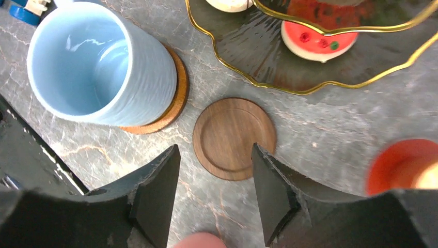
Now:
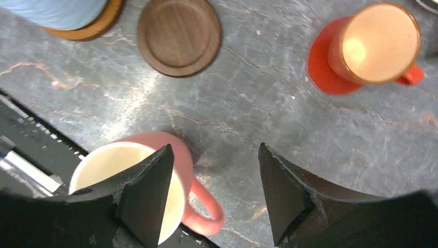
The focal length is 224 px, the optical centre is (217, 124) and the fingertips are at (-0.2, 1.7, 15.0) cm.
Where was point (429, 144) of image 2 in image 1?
out of view
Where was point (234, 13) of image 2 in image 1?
[291, 123]
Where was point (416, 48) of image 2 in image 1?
out of view
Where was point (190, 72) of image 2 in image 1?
[241, 178]
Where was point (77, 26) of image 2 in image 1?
[140, 124]
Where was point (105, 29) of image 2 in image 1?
[164, 126]
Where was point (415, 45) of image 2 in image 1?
out of view
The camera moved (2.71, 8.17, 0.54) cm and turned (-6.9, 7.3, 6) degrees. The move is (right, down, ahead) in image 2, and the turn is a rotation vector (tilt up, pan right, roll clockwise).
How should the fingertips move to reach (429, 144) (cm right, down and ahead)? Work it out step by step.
Same point in image 1: out of view, so can't triangulate
Depth: about 24.8 cm
Right of the camera: about 23.7 cm
Down from the camera: about 2.2 cm
Offset = (right, down, depth) - fingertips = (23.7, 2.2, 24.8) - (-0.2, 1.7, 15.0) = (23.9, 0.5, 9.8) cm
Between the fingers? no
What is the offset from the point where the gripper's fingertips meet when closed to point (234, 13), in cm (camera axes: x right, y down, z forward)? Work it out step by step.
Same point in image 1: (291, 123)
Lens distortion: small
Without the rotation = (291, 123) rotated by (6.9, -7.3, -6) degrees = (259, 90)
Shift in y = 90 - 13 = 77 px
Pixels from centre = 90 - 124 = -34 px
Depth = (focal length * move down - pixels from centre * move ahead) / shift = (224 * 8.17 - (-34) * 0.54) / 77 = (1830.08 - (-18.36)) / 77 = 1848.44 / 77 = 24.0 cm
Right of the camera: about 1.8 cm
Down from the camera: about -12.1 cm
Offset = (right, down, depth) - fingertips = (1.8, -12.1, 24.0) - (-0.2, 1.7, 15.0) = (2.0, -13.8, 9.0) cm
Between the fingers? no
